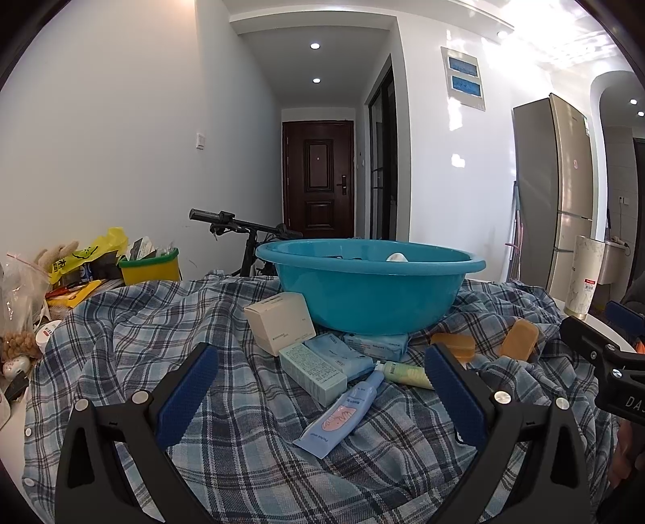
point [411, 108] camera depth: 130 cm
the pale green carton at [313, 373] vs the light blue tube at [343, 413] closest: the light blue tube
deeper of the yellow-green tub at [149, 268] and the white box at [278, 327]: the yellow-green tub
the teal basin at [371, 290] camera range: 25 cm
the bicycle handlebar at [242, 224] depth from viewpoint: 81 cm
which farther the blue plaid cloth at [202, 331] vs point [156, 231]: point [156, 231]
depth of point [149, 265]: 42 cm
